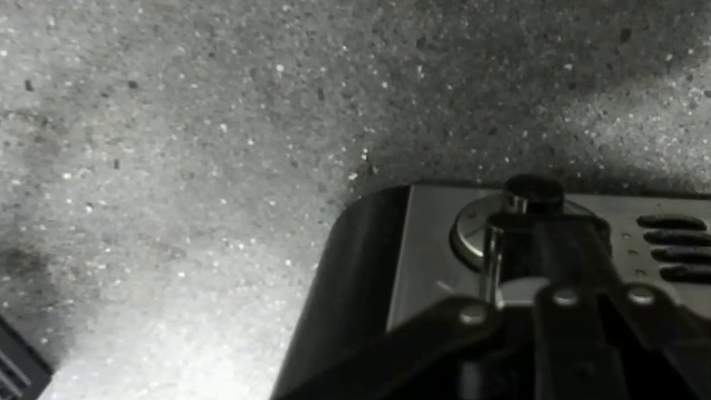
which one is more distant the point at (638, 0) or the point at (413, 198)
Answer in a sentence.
I think the point at (413, 198).
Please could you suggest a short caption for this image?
Gripper above a black and silver device
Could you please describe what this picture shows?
A dark robotic gripper is positioned over a black and silver appliance-like object with a round dial-like part and dark slots, resting on a speckled grey surface.
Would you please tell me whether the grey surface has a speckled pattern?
Yes, the grey surface is speckled.
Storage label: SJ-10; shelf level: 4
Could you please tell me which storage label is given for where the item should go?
The storage label given is SJ-10.
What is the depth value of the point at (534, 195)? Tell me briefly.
Approximately 19.5 cm.
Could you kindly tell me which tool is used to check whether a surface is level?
A spirit level
